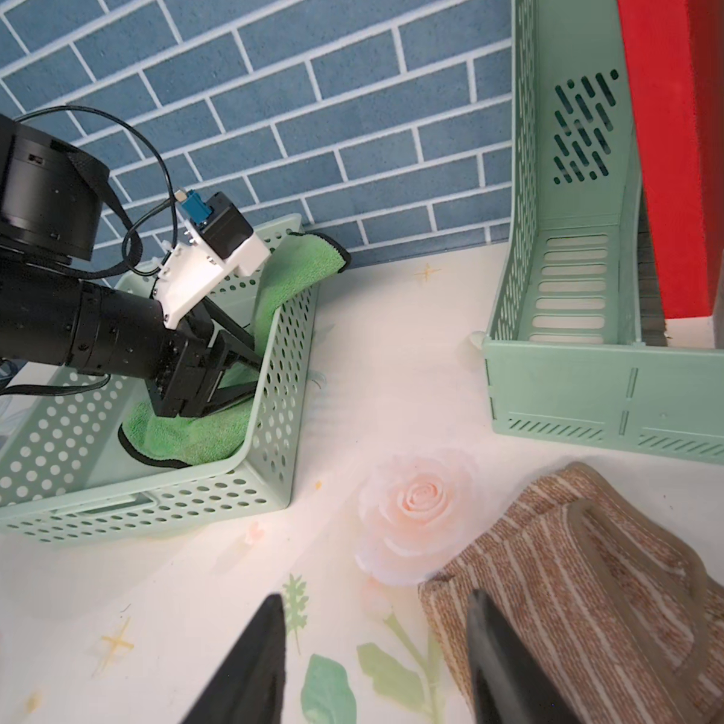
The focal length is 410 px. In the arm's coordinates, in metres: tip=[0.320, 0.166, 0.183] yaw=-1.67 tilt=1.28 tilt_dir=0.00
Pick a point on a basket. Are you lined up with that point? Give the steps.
Basket: at (130, 502)
Where the gripper would land if it went straight down: below the picture
Offset right in the picture ~ -0.215 m
Offset up in the picture ~ 0.117 m
Picture right, in the arm's axes = (cos(yaw), sin(yaw)) = (cos(-1.67), sin(-1.67)) = (-0.099, -0.995)
Picture up, in the arm's axes = (-sin(yaw), cos(yaw)) = (0.995, -0.099)
Move = offset right * picture right + offset up * picture up = -0.215 * (-0.099, -0.995) + 0.117 * (0.995, -0.099) = (0.138, 0.202) m
New position = tip + move = (0.320, 0.166) + (0.138, 0.202) = (0.458, 0.368) m
Distance to move = sqrt(0.138**2 + 0.202**2) = 0.245 m
Lined up (within 0.02 m)? 0.245 >= 0.02, so no
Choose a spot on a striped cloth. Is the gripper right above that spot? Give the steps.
Striped cloth: at (595, 563)
Where the gripper would land if it went straight down: below the picture
Offset right in the picture ~ 0.080 m
Offset up in the picture ~ 0.057 m
Picture right, in the arm's axes = (cos(yaw), sin(yaw)) = (cos(-1.67), sin(-1.67)) = (-0.099, -0.995)
Picture up, in the arm's axes = (-sin(yaw), cos(yaw)) = (0.995, -0.099)
Move = offset right * picture right + offset up * picture up = 0.080 * (-0.099, -0.995) + 0.057 * (0.995, -0.099) = (0.049, -0.085) m
New position = tip + move = (0.320, 0.166) + (0.049, -0.085) = (0.369, 0.081) m
Distance to move = sqrt(0.049**2 + (-0.085)**2) = 0.098 m
Lined up (within 0.02 m)? 0.098 >= 0.02, so no
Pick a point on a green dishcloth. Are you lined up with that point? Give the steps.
Green dishcloth: at (187, 438)
Where the gripper would land if it went straight down: below the picture
Offset right in the picture ~ -0.230 m
Offset up in the picture ~ 0.206 m
Picture right, in the arm's axes = (cos(yaw), sin(yaw)) = (cos(-1.67), sin(-1.67)) = (-0.099, -0.995)
Picture up, in the arm's axes = (-sin(yaw), cos(yaw)) = (0.995, -0.099)
Move = offset right * picture right + offset up * picture up = -0.230 * (-0.099, -0.995) + 0.206 * (0.995, -0.099) = (0.228, 0.208) m
New position = tip + move = (0.320, 0.166) + (0.228, 0.208) = (0.548, 0.374) m
Distance to move = sqrt(0.228**2 + 0.208**2) = 0.309 m
Lined up (within 0.02 m)? 0.309 >= 0.02, so no
